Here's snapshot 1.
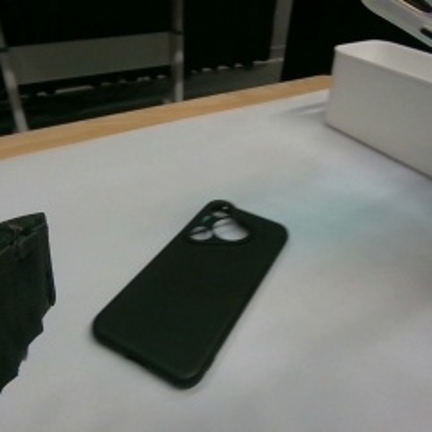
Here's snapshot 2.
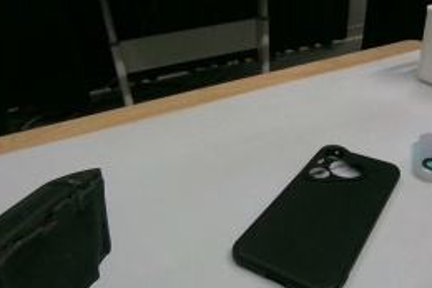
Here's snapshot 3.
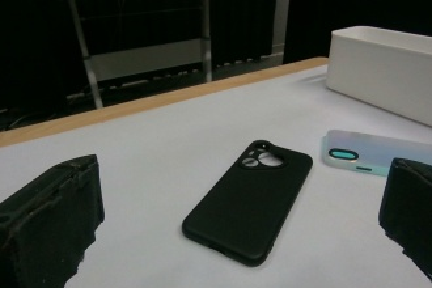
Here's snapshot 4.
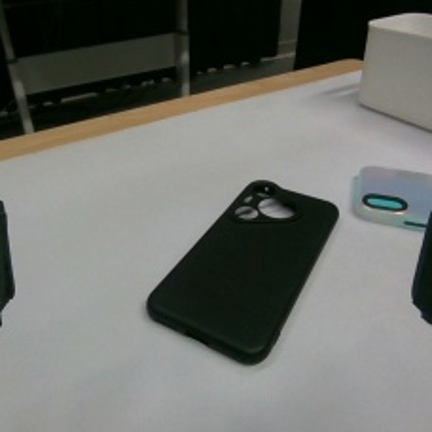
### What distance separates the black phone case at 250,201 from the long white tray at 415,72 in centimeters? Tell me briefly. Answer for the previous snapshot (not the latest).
They're about 30.7 cm apart.

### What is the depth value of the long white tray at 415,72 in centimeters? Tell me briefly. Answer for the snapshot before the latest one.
Its depth is about 38.0 cm.

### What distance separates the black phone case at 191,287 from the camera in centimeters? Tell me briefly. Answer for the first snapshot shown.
Close to 26.4 cm.

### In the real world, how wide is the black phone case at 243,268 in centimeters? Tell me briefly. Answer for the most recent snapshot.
Best guess: 7.4 cm.

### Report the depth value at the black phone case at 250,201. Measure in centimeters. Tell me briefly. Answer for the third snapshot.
26.4 cm from the camera.

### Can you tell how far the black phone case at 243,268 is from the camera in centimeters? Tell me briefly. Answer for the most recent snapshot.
26.3 cm.

